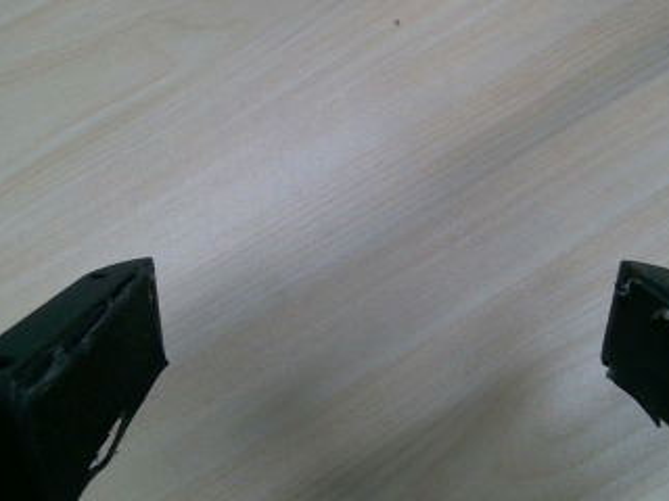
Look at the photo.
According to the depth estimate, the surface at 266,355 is 131 millimetres from the camera.
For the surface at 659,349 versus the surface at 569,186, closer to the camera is the surface at 659,349.
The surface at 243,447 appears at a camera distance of 125 millimetres.
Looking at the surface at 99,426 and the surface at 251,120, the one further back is the surface at 251,120.
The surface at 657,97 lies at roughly 141 millimetres from the camera.
